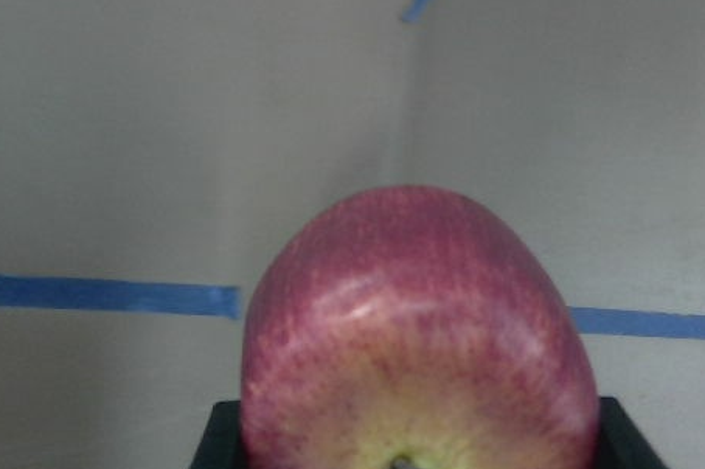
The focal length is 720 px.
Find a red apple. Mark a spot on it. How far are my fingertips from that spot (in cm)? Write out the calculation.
Where the fingertips would meet: at (412, 430), depth: about 16.0 cm
Red apple: at (420, 393), depth: about 13.2 cm
Ahead = object depth - fingertip depth = 13.2 - 16.0 = -2.8 cm
Right of the fingertips: about -0.1 cm
Down from the fingertips: about -1.7 cm
Distance = sqrt(ahead^2 + right^2 + down^2) = sqrt((-2.8)^2 + (-0.1)^2 + (-1.7)^2) = 3.3 cm
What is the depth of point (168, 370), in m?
0.23
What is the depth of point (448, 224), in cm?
15.5
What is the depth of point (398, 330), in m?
0.13
